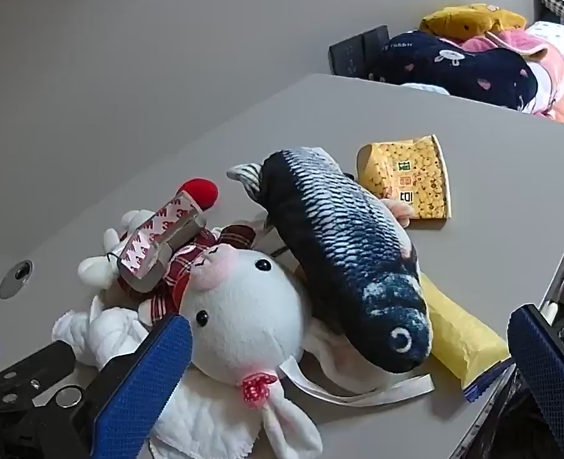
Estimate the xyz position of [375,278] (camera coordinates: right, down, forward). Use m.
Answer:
(0.048, 0.026, 0.195)

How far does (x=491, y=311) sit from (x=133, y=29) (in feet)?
1.66

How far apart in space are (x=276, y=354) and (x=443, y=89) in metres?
0.52

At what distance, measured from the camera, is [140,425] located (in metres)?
0.08

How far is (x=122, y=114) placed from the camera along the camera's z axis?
0.47m

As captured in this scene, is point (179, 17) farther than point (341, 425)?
Yes

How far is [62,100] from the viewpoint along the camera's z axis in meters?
0.41

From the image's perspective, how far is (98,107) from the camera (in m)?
0.45

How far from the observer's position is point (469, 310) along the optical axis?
0.768ft

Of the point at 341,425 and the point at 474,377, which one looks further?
the point at 341,425

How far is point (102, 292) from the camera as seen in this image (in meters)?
0.29

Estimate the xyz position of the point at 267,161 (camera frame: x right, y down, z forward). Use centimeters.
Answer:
(-1.1, -4.6, 26.3)

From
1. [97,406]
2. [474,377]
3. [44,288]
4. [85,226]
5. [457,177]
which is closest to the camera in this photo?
[97,406]

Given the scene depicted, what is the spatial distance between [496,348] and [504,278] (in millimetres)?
74

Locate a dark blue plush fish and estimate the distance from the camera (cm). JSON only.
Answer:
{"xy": [349, 260], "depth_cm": 20.1}

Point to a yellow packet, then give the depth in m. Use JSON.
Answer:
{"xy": [406, 179], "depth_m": 0.327}

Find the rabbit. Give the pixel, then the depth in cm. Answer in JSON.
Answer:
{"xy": [243, 316], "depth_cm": 19.9}

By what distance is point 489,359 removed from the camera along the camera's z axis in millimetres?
186

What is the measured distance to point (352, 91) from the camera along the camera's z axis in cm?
55.7

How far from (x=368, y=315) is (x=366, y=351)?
0.062ft

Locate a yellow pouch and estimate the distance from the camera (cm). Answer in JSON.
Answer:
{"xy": [462, 335], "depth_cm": 19.9}
